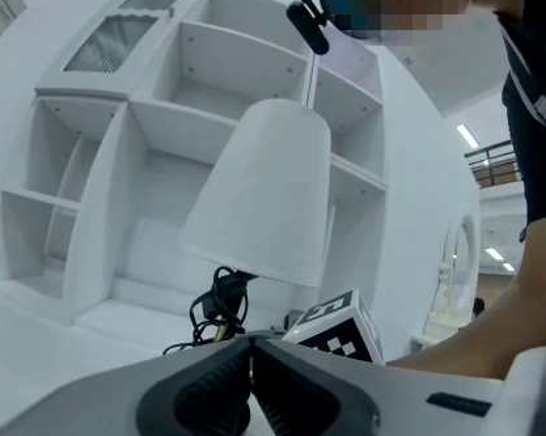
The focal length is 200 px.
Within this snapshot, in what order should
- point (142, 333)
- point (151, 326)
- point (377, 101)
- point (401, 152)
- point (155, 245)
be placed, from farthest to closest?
point (401, 152), point (377, 101), point (155, 245), point (151, 326), point (142, 333)

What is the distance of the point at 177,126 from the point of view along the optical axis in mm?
426

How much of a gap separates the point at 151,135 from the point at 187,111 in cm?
18.7

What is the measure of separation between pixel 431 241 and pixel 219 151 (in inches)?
41.47

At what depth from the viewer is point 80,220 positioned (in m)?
0.275

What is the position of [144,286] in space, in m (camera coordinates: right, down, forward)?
(-0.368, 0.191, 0.476)

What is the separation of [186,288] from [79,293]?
303mm

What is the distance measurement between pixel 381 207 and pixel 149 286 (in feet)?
2.304

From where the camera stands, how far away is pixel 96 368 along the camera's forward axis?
7.02 inches

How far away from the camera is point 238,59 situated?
54.2cm

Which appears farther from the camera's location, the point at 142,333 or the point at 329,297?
the point at 329,297

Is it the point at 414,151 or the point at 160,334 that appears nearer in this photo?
the point at 160,334

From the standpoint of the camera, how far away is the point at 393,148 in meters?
0.820

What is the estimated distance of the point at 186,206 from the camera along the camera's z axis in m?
0.579

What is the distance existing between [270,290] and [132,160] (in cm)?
56.9

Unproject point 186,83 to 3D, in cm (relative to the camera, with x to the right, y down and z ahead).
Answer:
(-30.1, -50.7, 62.7)

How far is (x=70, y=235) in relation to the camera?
0.429 m

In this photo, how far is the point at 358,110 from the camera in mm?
658

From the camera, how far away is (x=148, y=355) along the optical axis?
271mm

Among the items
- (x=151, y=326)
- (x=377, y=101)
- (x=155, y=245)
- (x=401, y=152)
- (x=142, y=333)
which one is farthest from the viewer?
(x=401, y=152)

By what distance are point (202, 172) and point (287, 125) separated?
51.2 cm

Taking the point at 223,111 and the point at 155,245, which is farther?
the point at 223,111

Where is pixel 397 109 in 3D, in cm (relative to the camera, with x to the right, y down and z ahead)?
(62.0, -54.8, 86.9)
